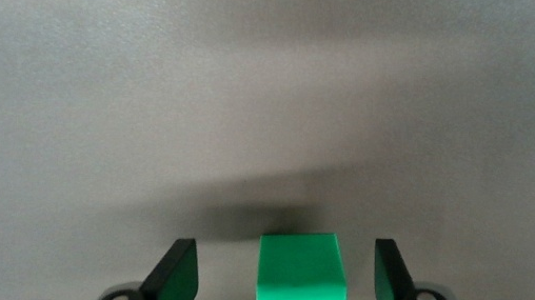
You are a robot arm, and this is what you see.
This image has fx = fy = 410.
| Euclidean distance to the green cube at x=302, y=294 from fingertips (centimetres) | 1.8 |
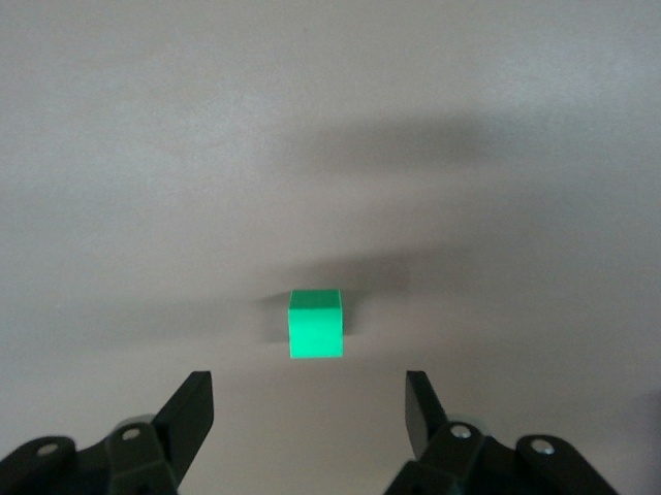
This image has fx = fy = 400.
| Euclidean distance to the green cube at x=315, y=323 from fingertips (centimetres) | 9.0 |
